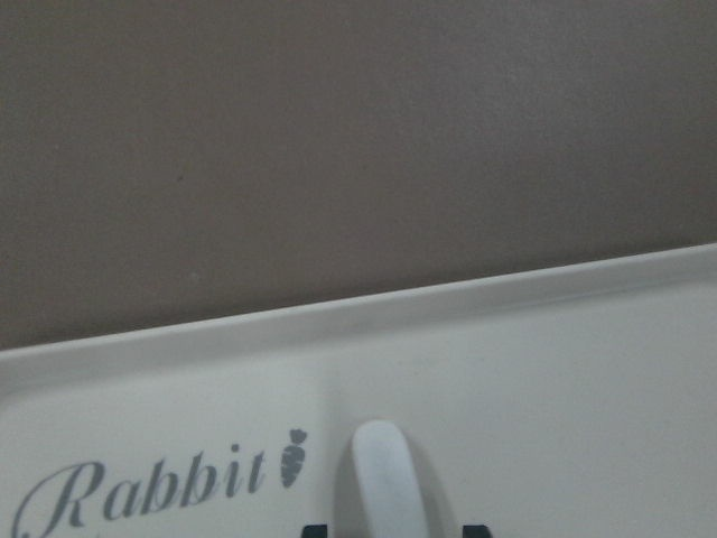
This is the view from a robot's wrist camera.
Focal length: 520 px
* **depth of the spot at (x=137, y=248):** 18 centimetres
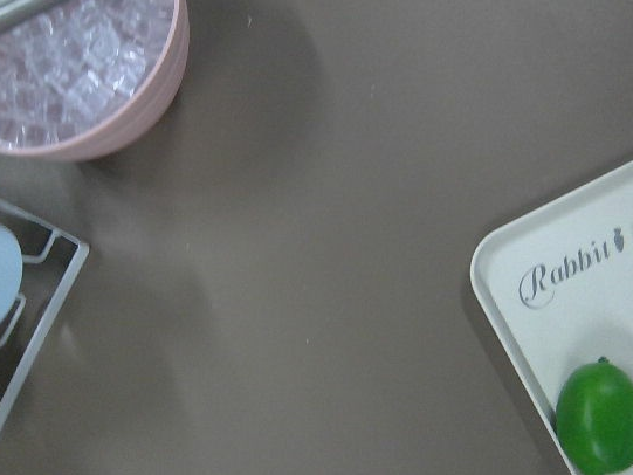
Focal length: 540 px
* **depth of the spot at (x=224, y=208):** 44 centimetres
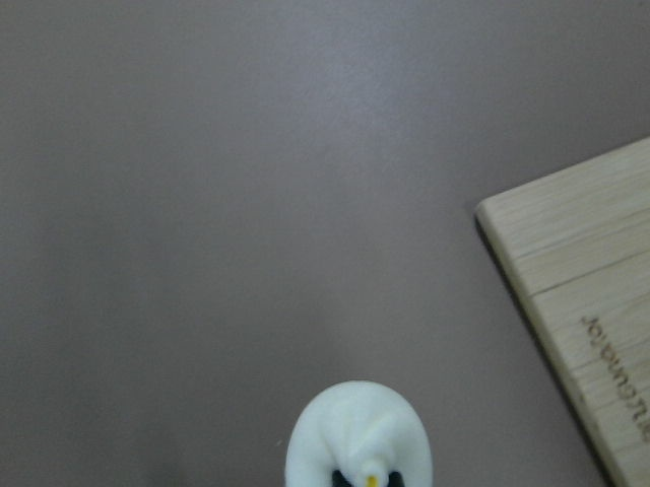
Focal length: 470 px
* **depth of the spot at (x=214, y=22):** 35 centimetres
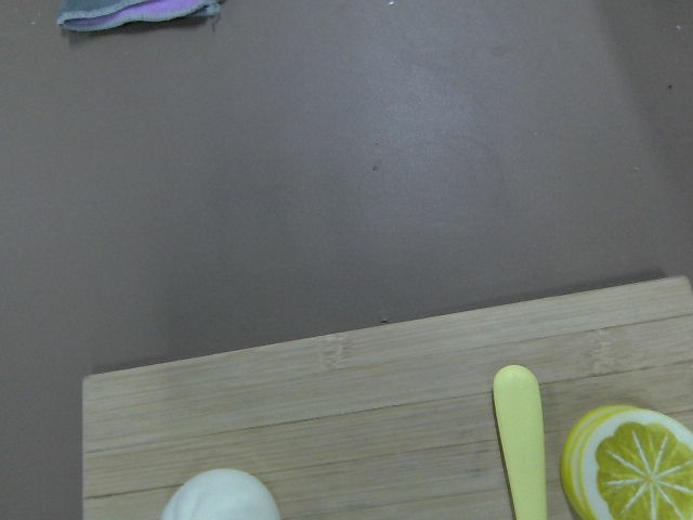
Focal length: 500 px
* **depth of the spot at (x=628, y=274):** 28 centimetres
